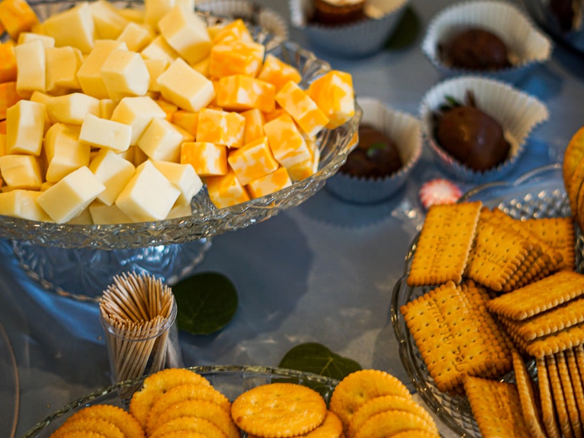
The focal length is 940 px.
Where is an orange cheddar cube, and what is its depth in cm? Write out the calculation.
Pixel: (244, 93)
Edge pixels: (216, 90), (274, 97)
Span in pixels = √((274 - 216)² + (97 - 90)²) = 58 px
True span ≈ 3.0 cm
Distance = focal length · true span / span in pixels = 940 · 3.0 / 58 = 48.6 cm
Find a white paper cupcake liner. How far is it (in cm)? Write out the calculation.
Pixel: (495, 106)
Edge pixels: (421, 122), (547, 118)
Span in pixels = √((547 - 421)² + (122 - 118)²) = 126 px
True span ≈ 7.9 cm
Distance = focal length · true span / span in pixels = 940 · 7.9 / 126 = 58.9 cm
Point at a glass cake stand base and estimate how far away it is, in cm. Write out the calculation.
Pixel: (104, 266)
Edge pixels: (24, 270), (204, 258)
Span in pixels = √((204 - 24)² + (270 - 258)²) = 180 px
True span ≈ 9.8 cm
Distance = focal length · true span / span in pixels = 940 · 9.8 / 180 = 51.2 cm
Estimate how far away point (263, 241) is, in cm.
54.0
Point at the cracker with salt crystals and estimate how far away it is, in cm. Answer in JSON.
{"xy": [542, 294], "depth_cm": 44.4}
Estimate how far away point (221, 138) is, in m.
0.46
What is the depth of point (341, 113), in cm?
47.7
